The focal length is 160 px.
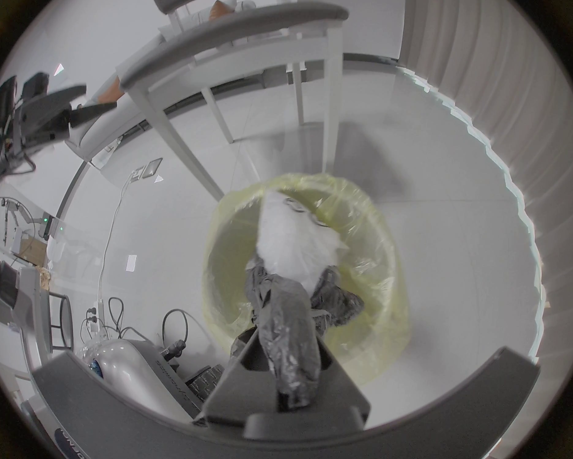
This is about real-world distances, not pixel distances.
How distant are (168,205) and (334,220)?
0.668 metres

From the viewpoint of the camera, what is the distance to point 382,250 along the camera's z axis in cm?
16.3

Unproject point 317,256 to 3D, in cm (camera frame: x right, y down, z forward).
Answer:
(2.4, 2.1, 11.8)

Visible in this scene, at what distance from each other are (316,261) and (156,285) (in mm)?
593

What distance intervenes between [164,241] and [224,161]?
403mm

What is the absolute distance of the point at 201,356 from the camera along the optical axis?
0.335 metres

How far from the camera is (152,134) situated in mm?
946

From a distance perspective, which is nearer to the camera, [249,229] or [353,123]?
[249,229]

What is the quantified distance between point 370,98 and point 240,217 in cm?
105.8

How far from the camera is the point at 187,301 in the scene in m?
0.402

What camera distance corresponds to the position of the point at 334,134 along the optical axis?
31.9 cm

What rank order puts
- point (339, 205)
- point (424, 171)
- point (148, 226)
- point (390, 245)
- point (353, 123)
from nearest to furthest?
point (390, 245)
point (339, 205)
point (424, 171)
point (148, 226)
point (353, 123)

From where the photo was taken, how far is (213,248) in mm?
192

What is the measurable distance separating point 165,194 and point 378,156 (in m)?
0.900

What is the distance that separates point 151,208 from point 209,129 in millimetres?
528

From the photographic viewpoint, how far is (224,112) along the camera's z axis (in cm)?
81.7

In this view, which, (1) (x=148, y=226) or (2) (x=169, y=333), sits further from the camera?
(1) (x=148, y=226)

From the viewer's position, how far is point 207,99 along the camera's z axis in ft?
1.465

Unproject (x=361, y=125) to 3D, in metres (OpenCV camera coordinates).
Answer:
(0.341, -0.470, 0.599)

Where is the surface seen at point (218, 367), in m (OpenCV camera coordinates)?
(-0.160, 0.328, 0.285)

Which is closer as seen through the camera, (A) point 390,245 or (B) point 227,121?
(A) point 390,245

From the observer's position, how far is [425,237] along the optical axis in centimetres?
37.9

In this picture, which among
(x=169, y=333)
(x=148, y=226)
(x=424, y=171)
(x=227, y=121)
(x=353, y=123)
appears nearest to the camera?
(x=169, y=333)
